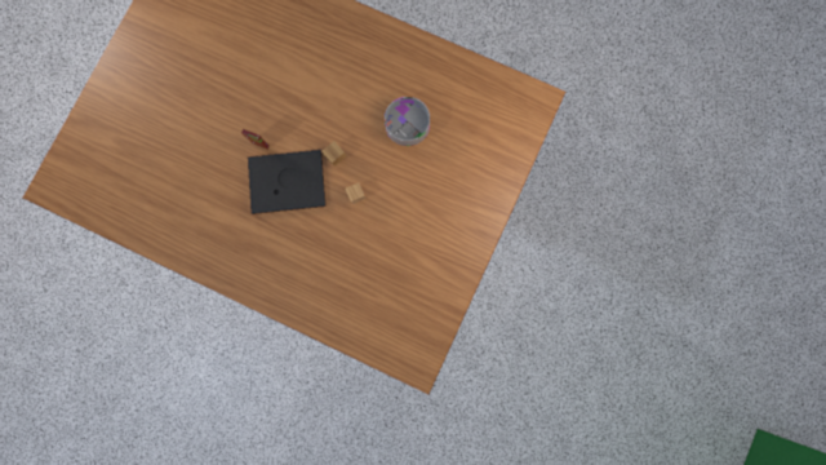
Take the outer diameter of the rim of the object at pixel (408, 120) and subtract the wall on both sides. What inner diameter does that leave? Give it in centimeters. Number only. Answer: 7.7
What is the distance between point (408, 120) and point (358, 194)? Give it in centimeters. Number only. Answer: 16.4
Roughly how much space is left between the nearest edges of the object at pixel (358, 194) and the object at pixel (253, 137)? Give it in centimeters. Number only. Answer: 16.3
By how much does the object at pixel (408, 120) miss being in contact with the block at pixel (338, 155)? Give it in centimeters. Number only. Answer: 8.4
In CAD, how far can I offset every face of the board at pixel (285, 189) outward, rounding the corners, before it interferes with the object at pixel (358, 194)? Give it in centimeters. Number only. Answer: 3.9
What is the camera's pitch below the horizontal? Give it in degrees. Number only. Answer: 82
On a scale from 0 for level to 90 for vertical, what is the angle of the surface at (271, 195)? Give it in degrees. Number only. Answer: 4
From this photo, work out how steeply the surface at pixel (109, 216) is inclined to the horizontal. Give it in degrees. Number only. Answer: 0
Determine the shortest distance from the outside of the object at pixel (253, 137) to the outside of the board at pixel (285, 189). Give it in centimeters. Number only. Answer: 1.1
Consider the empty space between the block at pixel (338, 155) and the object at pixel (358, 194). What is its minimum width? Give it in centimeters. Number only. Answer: 5.1
